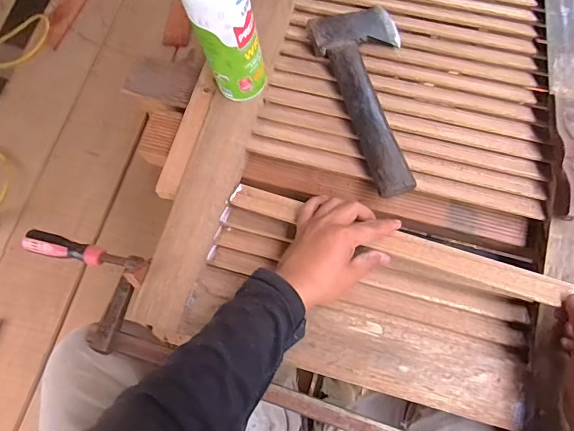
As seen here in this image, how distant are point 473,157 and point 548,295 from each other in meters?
0.191

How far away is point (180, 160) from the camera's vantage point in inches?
21.98

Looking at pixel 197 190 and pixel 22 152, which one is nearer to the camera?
pixel 197 190

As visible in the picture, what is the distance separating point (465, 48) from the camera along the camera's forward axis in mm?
579

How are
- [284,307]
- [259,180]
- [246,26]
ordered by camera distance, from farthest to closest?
[259,180], [246,26], [284,307]

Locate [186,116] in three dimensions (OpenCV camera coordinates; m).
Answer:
(-0.132, -0.131, 0.580)

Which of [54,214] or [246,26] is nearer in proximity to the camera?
[246,26]

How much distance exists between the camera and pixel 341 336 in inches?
18.53

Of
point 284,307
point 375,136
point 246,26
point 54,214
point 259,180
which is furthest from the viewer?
point 54,214

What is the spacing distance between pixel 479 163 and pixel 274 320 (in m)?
0.325

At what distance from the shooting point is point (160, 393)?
0.342 metres

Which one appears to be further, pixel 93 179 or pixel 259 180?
pixel 93 179

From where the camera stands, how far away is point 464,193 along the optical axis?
1.698 feet

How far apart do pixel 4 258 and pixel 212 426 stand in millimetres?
886

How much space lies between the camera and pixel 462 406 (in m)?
0.440

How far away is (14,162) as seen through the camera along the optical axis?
3.554 ft

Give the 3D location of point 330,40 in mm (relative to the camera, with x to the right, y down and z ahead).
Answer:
(58, -229, 565)

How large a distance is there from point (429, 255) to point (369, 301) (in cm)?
8.7

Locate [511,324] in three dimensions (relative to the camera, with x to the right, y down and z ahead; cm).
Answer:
(25.0, 12.1, 46.5)

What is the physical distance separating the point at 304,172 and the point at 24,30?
1068 millimetres

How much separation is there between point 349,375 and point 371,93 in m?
0.342

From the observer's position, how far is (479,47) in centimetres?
57.8

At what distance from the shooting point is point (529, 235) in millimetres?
517
